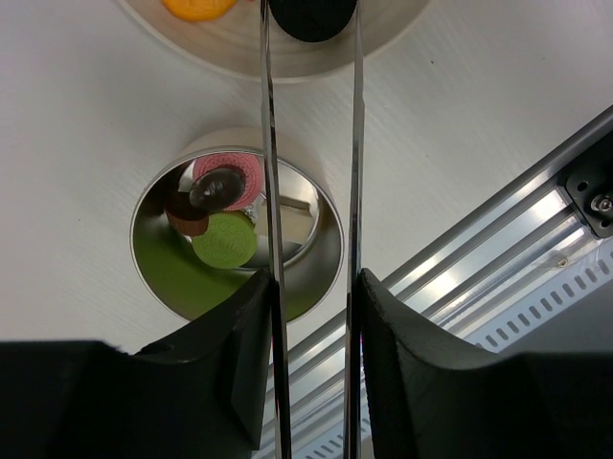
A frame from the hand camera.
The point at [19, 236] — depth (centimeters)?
That's 26.1 cm.
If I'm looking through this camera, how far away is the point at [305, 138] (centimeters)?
Roughly 24.4 cm.
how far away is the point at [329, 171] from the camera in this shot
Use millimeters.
254 mm or so.
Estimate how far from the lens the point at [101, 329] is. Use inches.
Roughly 11.9 in from the viewpoint.
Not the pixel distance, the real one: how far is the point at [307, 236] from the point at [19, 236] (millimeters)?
Straight line: 204 mm.
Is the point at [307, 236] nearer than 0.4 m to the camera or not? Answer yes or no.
yes
